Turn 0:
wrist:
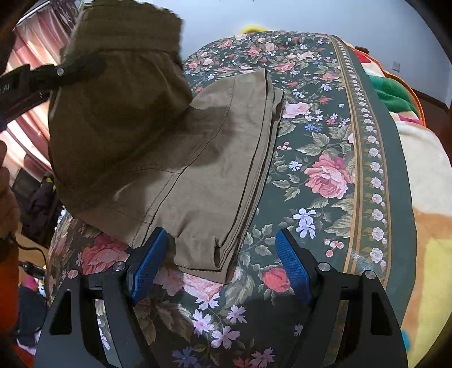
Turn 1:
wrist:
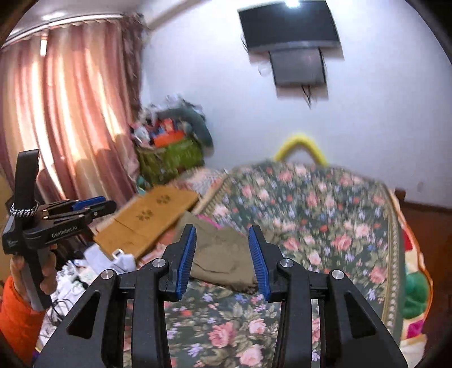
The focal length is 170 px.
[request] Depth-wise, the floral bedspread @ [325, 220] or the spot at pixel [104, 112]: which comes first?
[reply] The floral bedspread @ [325, 220] sits closer.
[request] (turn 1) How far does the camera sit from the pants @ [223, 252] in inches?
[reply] Approximately 16.6 inches.
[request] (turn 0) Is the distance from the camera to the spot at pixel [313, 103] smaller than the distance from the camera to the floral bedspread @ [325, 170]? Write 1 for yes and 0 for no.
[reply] 0
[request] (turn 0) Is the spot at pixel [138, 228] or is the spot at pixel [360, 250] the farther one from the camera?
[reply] It would be the spot at pixel [138, 228].
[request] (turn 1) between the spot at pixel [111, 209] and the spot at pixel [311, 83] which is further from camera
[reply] I think the spot at pixel [311, 83].
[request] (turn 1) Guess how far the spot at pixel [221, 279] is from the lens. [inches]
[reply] Depth: 13.6 inches.
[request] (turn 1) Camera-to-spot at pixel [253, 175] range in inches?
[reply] 29.8 inches from the camera.
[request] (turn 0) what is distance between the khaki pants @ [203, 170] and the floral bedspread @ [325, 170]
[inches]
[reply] It comes to 4.8 inches.
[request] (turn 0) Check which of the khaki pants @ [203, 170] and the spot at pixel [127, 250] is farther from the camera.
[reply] The khaki pants @ [203, 170] are more distant.
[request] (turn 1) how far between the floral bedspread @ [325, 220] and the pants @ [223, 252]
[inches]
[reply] 13.9 inches
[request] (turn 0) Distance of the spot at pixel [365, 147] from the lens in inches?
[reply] 5.4 inches from the camera.
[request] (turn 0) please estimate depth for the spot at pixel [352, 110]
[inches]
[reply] Close to 7.0 inches.
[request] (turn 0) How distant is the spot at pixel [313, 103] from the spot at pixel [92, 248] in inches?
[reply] 13.9 inches
